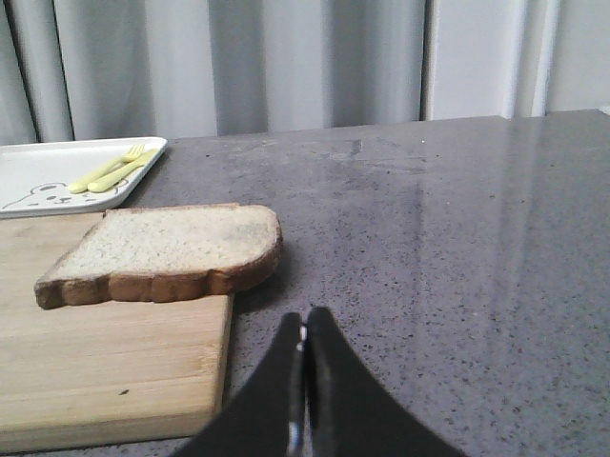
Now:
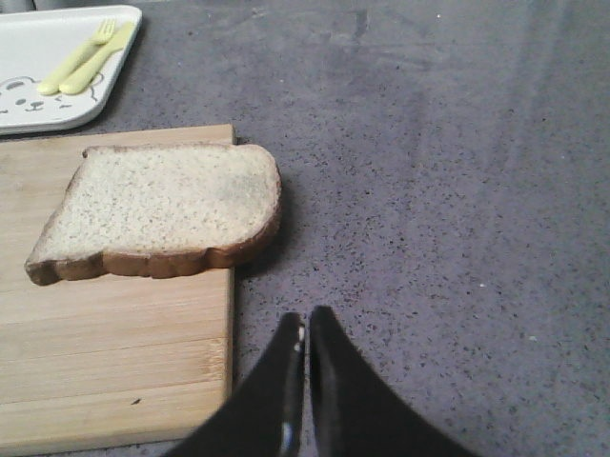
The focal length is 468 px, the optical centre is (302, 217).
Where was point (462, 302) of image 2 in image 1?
[457, 326]
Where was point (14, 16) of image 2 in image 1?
[53, 144]
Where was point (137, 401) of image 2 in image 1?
[125, 392]
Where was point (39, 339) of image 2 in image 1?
[35, 347]
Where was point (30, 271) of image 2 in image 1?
[38, 290]
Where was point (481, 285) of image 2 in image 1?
[475, 314]
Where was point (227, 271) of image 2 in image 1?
[225, 297]
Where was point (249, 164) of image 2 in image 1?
[252, 217]
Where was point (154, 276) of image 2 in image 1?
[155, 300]
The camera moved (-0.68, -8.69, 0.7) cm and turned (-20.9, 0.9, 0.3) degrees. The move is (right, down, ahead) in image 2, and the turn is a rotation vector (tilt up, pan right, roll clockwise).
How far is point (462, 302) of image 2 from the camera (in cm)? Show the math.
Same point in image 1: (457, 326)
Lens distortion: small
Without the rotation = (457, 326) rotated by (20.9, -0.9, -0.3) degrees = (446, 152)
Disparity in y = 152 - 302 = -150 px
Pixels from centre = 152 - 217 = -65 px
Depth = (focal length × move down - pixels from centre × move ahead) / disparity = (468 × (-8.69) - (-65) × 0.7) / (-150) = (-4066.92 - (-45.5)) / (-150) = -4021.42 / (-150) = 26.8 cm
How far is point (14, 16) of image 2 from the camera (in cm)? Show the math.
Same point in image 1: (53, 144)
Lens distortion: small
Without the rotation = (53, 144) rotated by (20.9, -0.9, -0.3) degrees = (7, -51)
Disparity in y = -51 - 16 = -67 px
Pixels from centre = -51 - 217 = -268 px
Depth = (focal length × move down - pixels from centre × move ahead) / disparity = (468 × (-8.69) - (-268) × 0.7) / (-67) = (-4066.92 - (-187.6)) / (-67) = -3879.32 / (-67) = 57.9 cm
